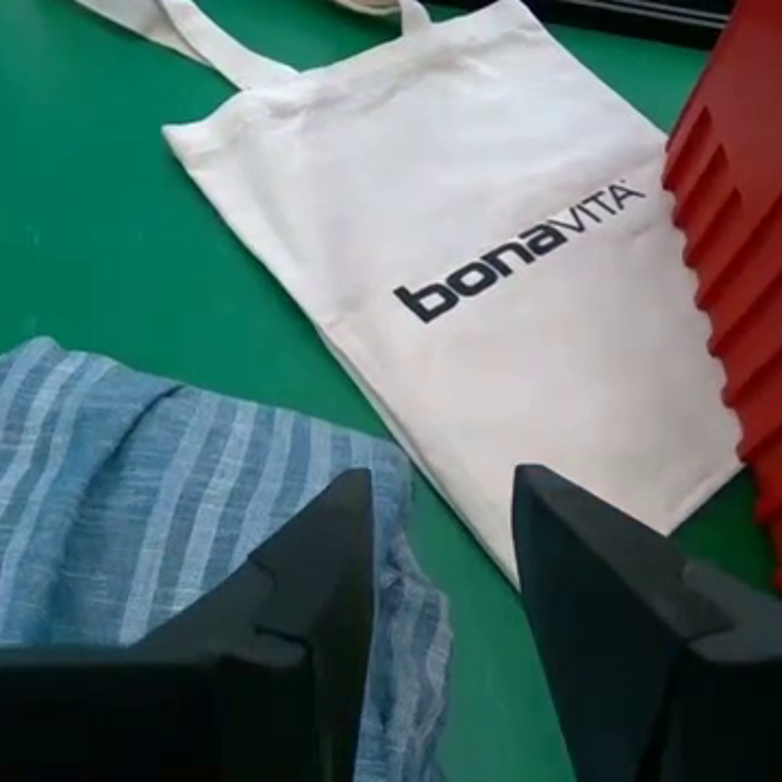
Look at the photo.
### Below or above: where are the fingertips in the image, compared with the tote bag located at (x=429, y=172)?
below

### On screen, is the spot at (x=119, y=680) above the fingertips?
no

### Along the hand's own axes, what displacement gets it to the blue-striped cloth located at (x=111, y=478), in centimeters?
10.5 cm left, 6.4 cm down, 13.4 cm forward

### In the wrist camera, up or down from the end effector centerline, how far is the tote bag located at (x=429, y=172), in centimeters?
3.1 cm up

